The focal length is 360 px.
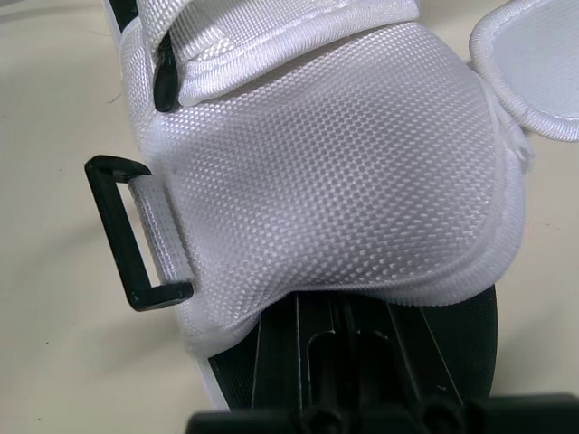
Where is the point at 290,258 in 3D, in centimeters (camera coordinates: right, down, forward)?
(0.0, 0.7, 6.5)

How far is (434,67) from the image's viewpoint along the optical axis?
7.9 cm

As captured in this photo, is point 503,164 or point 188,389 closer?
point 503,164

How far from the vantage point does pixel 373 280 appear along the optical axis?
0.06 metres

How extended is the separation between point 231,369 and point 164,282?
2.6 cm

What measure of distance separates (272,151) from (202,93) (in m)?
0.02

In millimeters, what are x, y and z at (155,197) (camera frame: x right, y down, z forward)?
(-30, -4, 79)

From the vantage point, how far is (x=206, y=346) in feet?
0.26

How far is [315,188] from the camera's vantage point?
0.221 feet

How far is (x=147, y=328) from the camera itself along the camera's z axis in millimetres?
105

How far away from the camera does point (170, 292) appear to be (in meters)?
0.07

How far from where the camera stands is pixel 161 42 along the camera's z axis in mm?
75

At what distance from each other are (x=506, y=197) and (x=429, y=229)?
0.061 feet

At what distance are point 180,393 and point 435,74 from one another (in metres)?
0.10

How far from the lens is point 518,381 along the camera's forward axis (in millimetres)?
115

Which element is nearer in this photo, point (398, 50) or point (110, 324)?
point (398, 50)

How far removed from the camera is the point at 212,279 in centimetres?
7.4

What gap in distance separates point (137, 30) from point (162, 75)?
1.8cm

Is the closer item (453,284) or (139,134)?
(453,284)

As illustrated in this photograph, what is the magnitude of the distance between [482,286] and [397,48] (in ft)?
0.18

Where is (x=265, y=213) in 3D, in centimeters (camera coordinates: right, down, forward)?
(-0.5, -0.1, 6.9)
